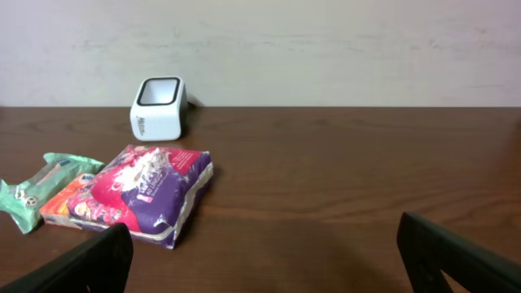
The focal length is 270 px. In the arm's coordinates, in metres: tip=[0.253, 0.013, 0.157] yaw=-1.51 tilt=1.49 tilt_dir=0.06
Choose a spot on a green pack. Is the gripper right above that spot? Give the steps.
Green pack: pixel (24, 196)
Spot straight below the gripper: below the picture
Gap right in the picture ≈ -0.281 m
Gap up in the picture ≈ 0.173 m
Picture right, in the arm's axes = (cos(yaw), sin(yaw)) = (cos(-1.51), sin(-1.51)) = (0.061, -0.998)
Picture up, in the arm's axes = (-sin(yaw), cos(yaw)) = (0.998, 0.061)
Move = gap right × picture right + gap up × picture up = -0.281 × (0.061, -0.998) + 0.173 × (0.998, 0.061) = (0.156, 0.291) m
Target = tip + move = (0.253, 0.013) + (0.156, 0.291) = (0.409, 0.304) m
Distance to move = √(0.156² + 0.291²) = 0.330 m
Lined up (within 0.02 m)? 0.330 ≥ 0.02, so no
